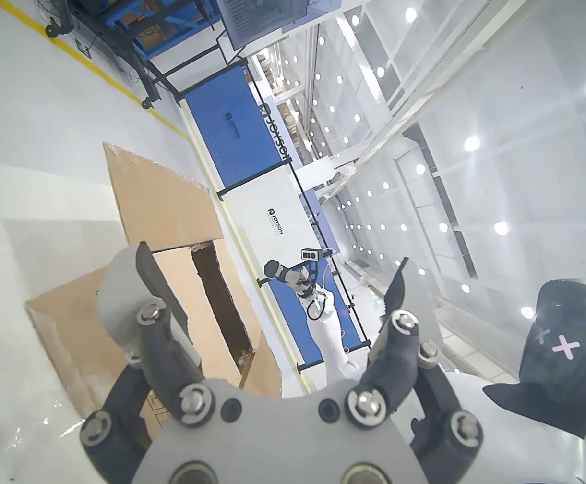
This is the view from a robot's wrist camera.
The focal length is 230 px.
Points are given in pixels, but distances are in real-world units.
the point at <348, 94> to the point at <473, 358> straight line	6.99 meters
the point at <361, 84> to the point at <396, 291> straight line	6.53 meters
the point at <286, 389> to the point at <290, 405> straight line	3.18 meters
